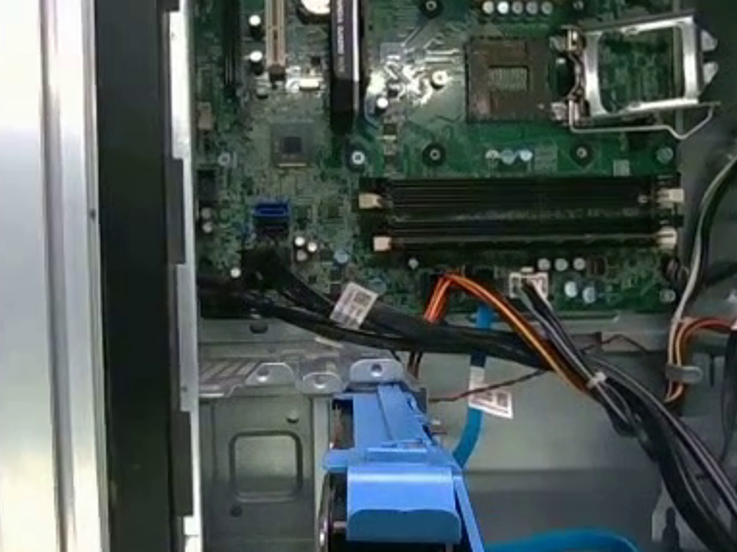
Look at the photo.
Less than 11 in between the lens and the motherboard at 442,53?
No
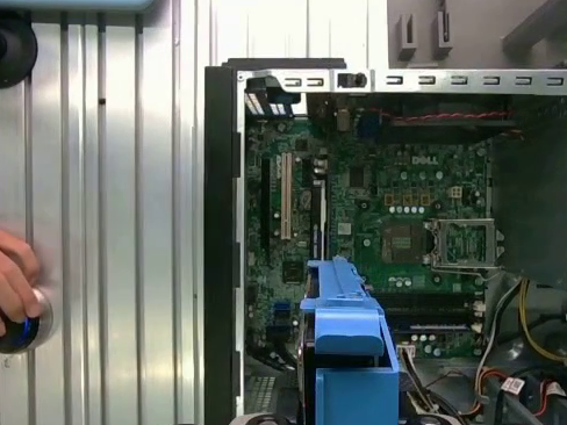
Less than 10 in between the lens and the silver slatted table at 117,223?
No
